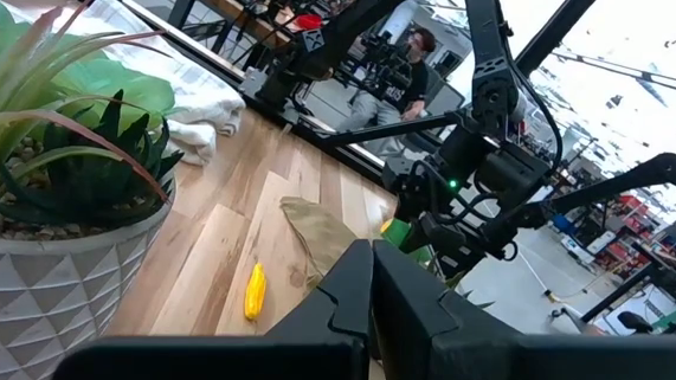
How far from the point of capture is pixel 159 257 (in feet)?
1.084

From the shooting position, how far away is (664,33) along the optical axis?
3.170m

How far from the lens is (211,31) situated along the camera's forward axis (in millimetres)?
1896

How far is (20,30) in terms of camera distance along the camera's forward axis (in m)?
0.153

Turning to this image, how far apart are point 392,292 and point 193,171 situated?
42.0 centimetres

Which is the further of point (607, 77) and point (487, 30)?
point (607, 77)

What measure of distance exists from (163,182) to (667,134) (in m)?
4.488

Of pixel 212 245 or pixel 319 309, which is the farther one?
pixel 212 245

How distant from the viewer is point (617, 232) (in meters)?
3.814

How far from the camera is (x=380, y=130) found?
76.8 centimetres

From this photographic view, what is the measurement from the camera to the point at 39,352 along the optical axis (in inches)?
6.62

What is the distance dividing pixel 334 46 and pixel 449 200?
0.350 metres

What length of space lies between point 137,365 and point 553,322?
12.243 feet

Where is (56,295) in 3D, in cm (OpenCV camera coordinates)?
(-10.9, 4.1, 14.8)

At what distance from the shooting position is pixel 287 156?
25.50 inches

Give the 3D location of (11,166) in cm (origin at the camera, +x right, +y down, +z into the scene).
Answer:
(-11.2, -0.8, 13.2)

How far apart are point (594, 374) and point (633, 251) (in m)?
4.653

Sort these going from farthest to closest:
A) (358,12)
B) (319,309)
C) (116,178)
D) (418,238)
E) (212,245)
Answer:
1. (358,12)
2. (418,238)
3. (212,245)
4. (116,178)
5. (319,309)

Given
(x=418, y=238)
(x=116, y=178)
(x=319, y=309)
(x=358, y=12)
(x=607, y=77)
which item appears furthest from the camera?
(x=607, y=77)

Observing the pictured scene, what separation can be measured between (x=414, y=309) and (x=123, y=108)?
15.1 centimetres

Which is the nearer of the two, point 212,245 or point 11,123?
point 11,123

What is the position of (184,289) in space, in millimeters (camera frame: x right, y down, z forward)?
(-129, 83, 320)

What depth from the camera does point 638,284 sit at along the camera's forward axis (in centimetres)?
310.6
